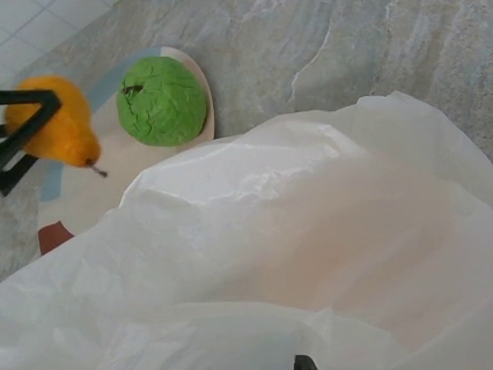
Would tapping the green fruit seen at (x=162, y=100) from the right move it closer to the middle of the image? no
If the arm slides the yellow fruit seen at (x=66, y=139) to the right in the image, does that move it toward or away from the green fruit seen at (x=162, y=100)? toward
If the gripper is at the image centre, which way, left or right, must it move in the image to get away from the plastic bag seen at (x=352, y=237)? left
Turning the picture 90 degrees clockwise into portrait, which half would hold the plastic bag seen at (x=352, y=237), the top or bottom? bottom
